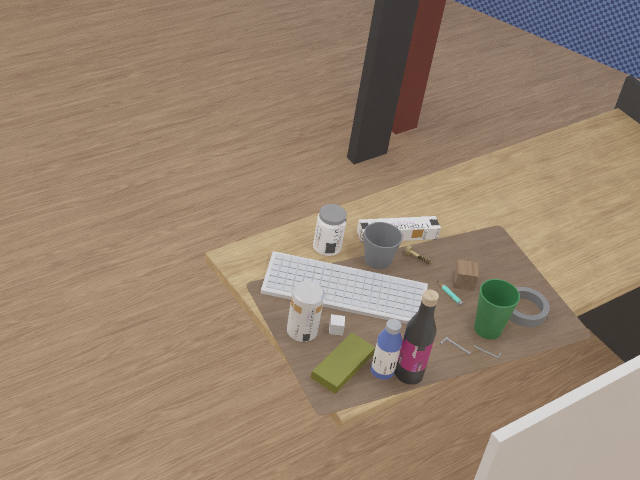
Input: Is the point at (421, 331) more distant from the camera than 5m? Reply YES or NO.
Output: NO
Input: How far back from the lens is the point at (238, 447)?
Output: approximately 2.9m
Input: Please tell me the depth of the bottle seen at (387, 350) as seen from the camera.
Output: approximately 2.1m
Input: i need the depth for the keyboard seen at (346, 287)
Output: approximately 2.3m
Input: Please give distance of the can seen at (305, 311) from the keyboard seen at (346, 287).
Output: approximately 0.2m
Input: Please tell me the depth of the can seen at (305, 311) as seen from the camera.
Output: approximately 2.1m
